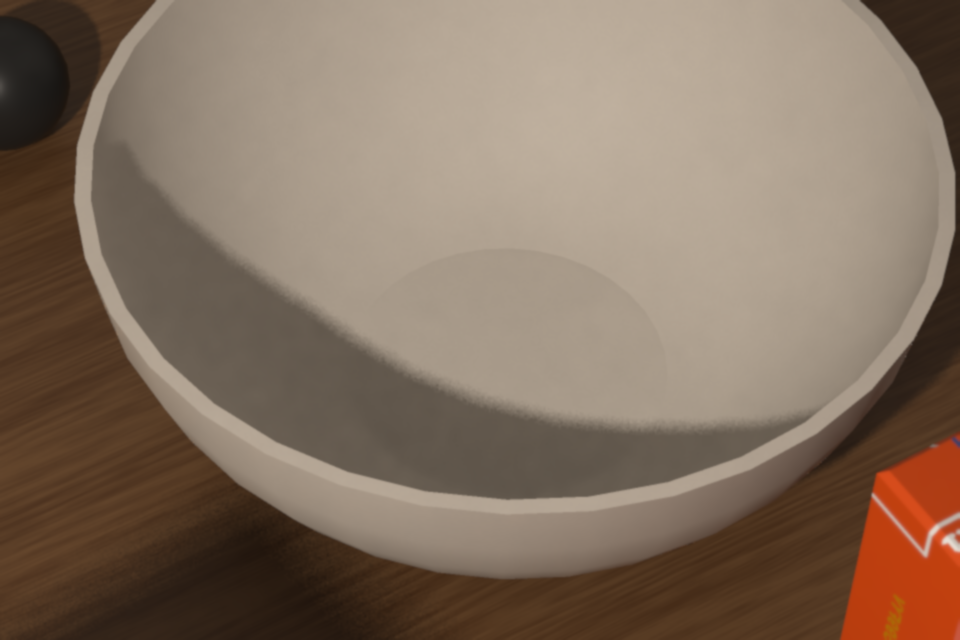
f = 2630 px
Prompt: camera to the bowl seen at (515, 258) distance pls
A) 21.9 in B) 12.0 in C) 6.6 in D) 3.6 in
Response: A) 21.9 in

Prompt: camera to the point at (523, 584) distance pls
A) 2.3 in B) 9.7 in C) 4.7 in D) 20.0 in
Response: D) 20.0 in

Prompt: camera to the point at (715, 485) distance pls
A) 17.5 in B) 48.5 in C) 29.1 in
Response: A) 17.5 in

Prompt: camera to the point at (486, 105) distance pls
A) 10.1 in B) 22.2 in
Response: B) 22.2 in

